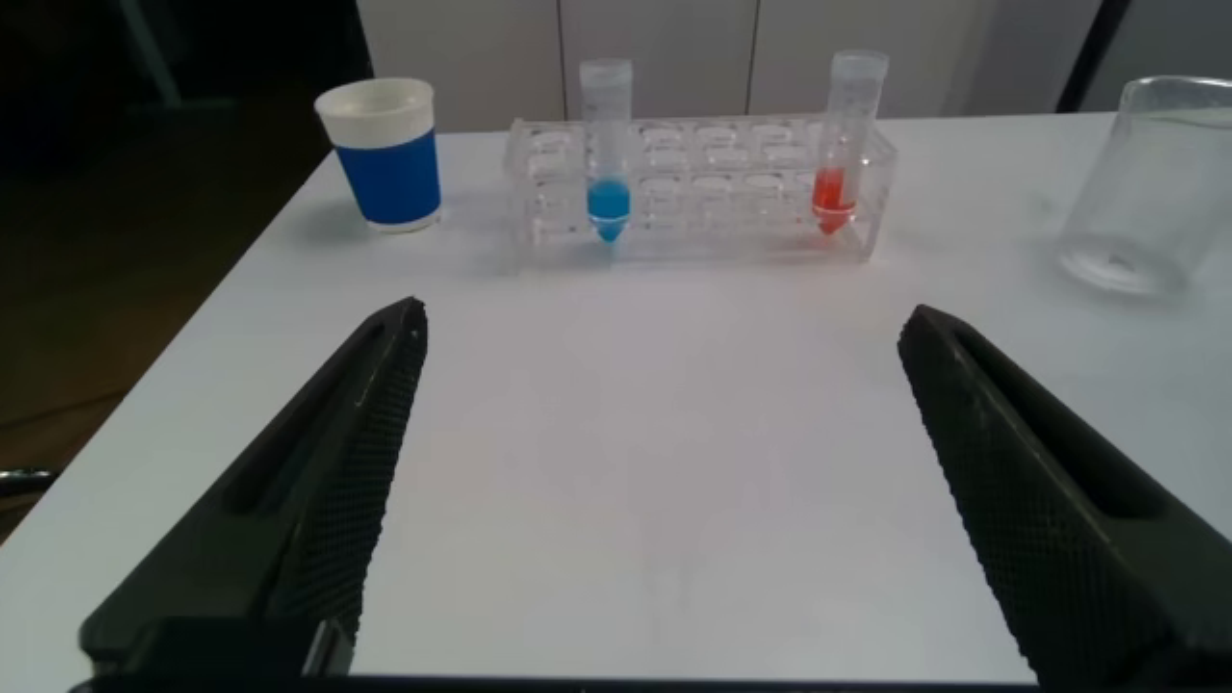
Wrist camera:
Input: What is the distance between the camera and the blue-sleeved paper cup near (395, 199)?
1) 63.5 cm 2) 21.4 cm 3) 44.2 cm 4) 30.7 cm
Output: 3)
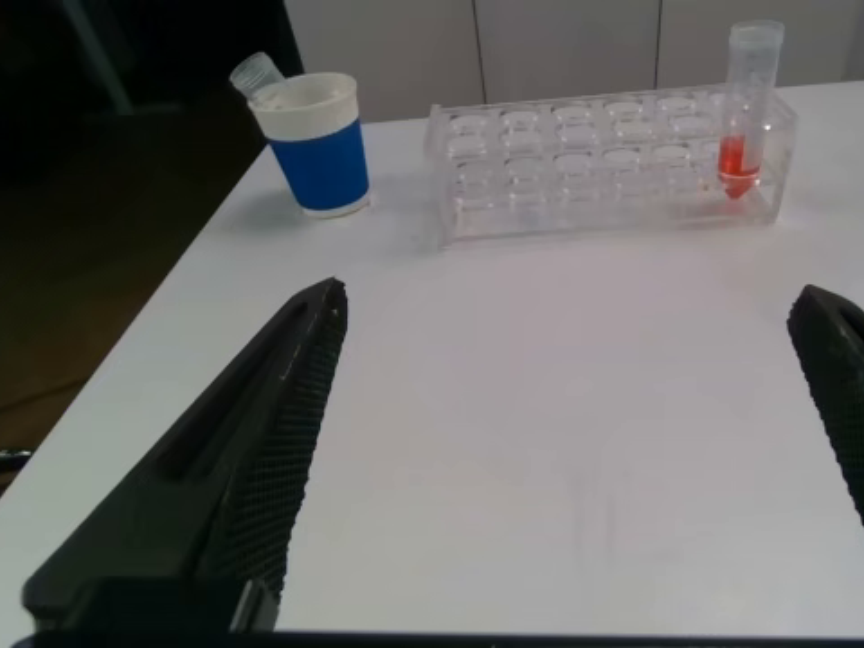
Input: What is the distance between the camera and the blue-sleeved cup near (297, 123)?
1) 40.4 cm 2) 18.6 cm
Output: 1)
